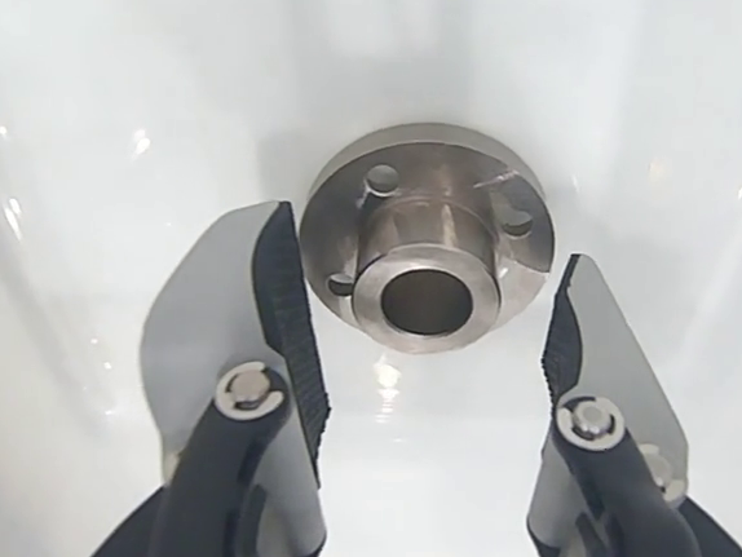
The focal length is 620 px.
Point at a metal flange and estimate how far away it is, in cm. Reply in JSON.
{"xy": [427, 230], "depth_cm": 11.9}
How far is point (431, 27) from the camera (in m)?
0.114
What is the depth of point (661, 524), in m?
0.076
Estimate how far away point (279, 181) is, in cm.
13.4
